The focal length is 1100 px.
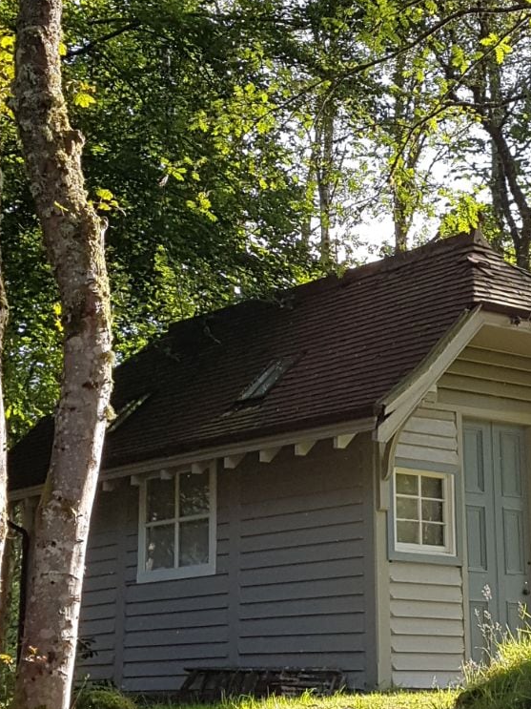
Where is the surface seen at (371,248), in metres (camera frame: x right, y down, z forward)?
(2.42, -2.43, 24.96)

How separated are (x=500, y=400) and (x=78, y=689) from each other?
6.10 m

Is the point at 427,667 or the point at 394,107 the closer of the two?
the point at 427,667

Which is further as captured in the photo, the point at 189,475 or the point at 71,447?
the point at 189,475

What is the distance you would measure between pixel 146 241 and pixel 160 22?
297 centimetres

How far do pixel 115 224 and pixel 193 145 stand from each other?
160cm

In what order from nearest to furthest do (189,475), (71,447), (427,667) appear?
1. (71,447)
2. (427,667)
3. (189,475)

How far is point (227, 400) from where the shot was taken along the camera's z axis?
547 inches

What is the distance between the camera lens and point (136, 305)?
1701cm

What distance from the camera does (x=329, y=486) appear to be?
476 inches

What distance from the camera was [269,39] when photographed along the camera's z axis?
1497 centimetres

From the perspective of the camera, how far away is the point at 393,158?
11.4m

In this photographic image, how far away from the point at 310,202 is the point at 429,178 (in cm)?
181

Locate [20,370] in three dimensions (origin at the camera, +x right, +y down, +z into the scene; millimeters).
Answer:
(-3962, 246, 18048)

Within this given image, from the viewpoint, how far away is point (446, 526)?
12.1 metres

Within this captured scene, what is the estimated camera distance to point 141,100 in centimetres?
1523

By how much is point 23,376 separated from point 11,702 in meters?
12.8

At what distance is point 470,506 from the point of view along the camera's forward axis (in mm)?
12372

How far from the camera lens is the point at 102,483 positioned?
1525 centimetres

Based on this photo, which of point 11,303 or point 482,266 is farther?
point 11,303

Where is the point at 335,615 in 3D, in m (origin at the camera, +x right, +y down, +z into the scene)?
(0.74, 2.74, 11.79)

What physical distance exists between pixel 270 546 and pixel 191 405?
2.61m

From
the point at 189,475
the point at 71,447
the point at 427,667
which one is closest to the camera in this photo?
the point at 71,447
